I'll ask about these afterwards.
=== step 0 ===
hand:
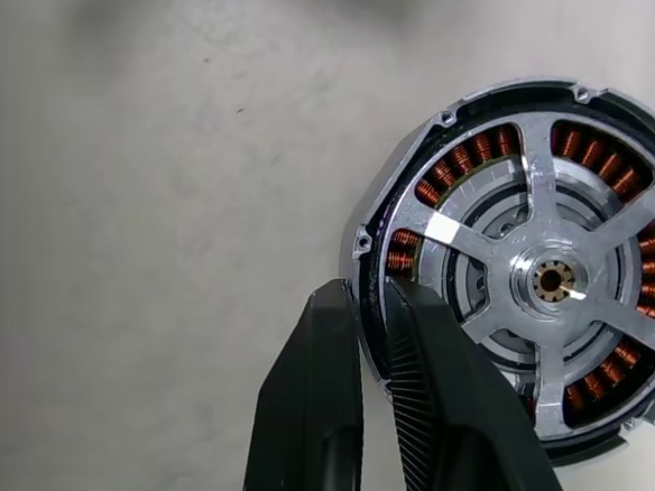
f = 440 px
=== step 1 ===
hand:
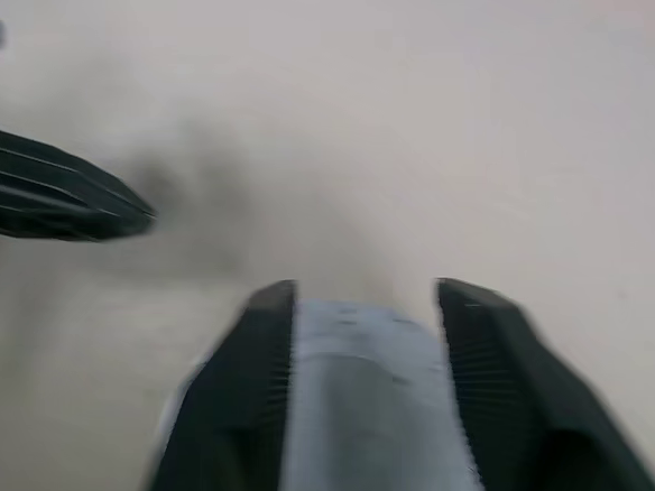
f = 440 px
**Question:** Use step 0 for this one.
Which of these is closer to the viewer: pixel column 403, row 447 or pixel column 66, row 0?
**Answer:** pixel column 403, row 447

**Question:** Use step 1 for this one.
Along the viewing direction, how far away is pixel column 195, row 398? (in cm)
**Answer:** 6.2 cm

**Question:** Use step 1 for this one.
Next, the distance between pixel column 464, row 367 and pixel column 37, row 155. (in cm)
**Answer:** 15.2 cm

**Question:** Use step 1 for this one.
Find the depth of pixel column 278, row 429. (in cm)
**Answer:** 6.9 cm

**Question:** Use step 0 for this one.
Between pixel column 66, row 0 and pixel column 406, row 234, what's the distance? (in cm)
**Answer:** 10.8 cm

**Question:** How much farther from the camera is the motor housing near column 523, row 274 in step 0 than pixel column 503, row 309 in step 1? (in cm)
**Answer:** 2.5 cm

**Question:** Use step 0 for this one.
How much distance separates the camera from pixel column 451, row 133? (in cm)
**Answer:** 10.6 cm

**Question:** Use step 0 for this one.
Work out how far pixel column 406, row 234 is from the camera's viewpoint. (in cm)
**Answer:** 10.5 cm

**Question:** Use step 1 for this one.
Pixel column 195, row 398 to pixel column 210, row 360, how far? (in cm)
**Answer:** 0.7 cm

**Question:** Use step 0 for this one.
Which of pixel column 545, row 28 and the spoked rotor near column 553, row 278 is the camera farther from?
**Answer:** pixel column 545, row 28

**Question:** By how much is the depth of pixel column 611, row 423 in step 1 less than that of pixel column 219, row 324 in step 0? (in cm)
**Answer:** 5.8 cm

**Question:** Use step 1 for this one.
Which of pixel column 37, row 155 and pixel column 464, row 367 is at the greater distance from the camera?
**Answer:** pixel column 37, row 155

